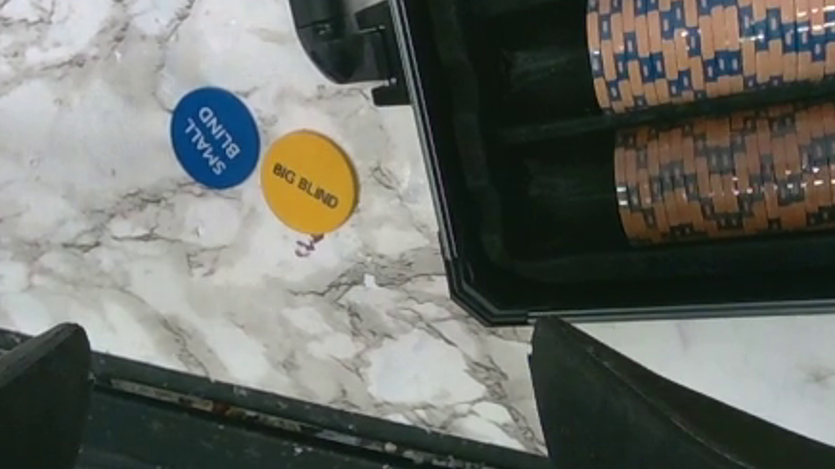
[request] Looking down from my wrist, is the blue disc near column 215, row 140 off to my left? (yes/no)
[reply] yes
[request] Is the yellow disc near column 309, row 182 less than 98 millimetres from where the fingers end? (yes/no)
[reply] no
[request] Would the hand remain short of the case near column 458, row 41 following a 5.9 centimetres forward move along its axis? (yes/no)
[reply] yes
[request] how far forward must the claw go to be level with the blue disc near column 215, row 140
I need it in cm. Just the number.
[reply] 18.2
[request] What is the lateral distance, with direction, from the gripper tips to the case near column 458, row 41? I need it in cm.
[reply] right 4.6
